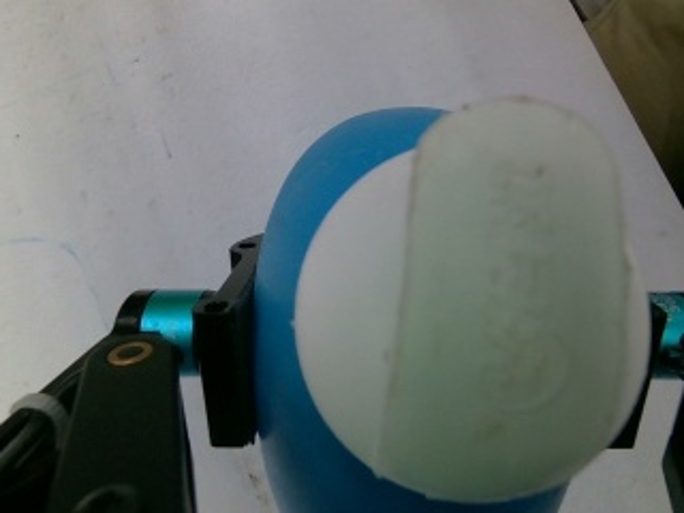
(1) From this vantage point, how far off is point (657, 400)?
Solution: 0.225 metres.
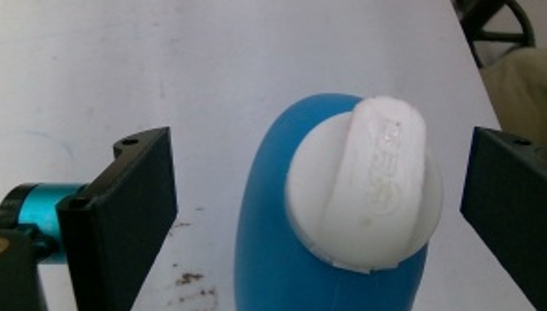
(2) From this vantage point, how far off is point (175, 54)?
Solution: 0.295 metres.
